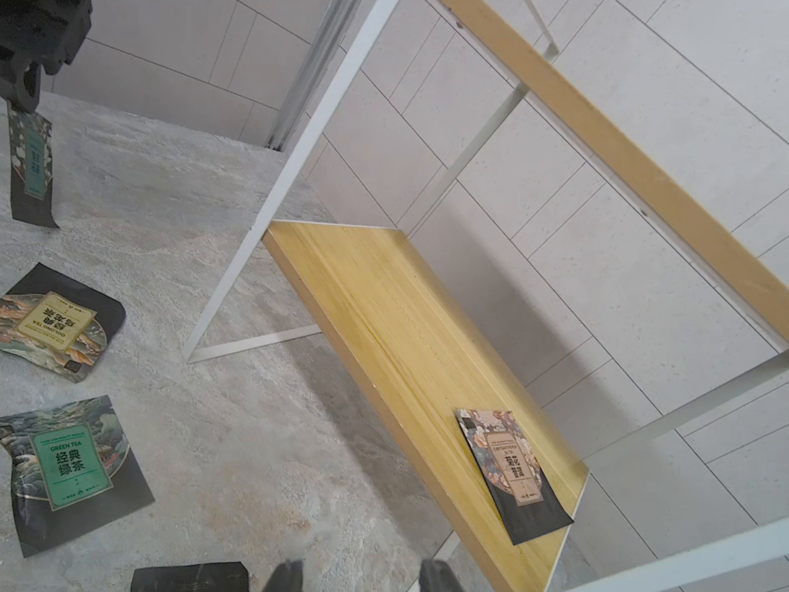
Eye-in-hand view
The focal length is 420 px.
<question>Would a person carrying the lone tea bag seen at (515, 474) over to the teal tea bag seen at (31, 168) have to move it toward the right or the left side of the photo?</question>
<answer>Left.</answer>
<question>Which vertical direction in the image should the gripper move in to avoid contact with the teal tea bag seen at (31, 168)?</question>
<answer>Down.</answer>
<question>Regarding the picture, is the teal tea bag seen at (31, 168) down or up from the lone tea bag seen at (515, 474)?</question>
<answer>Up.</answer>
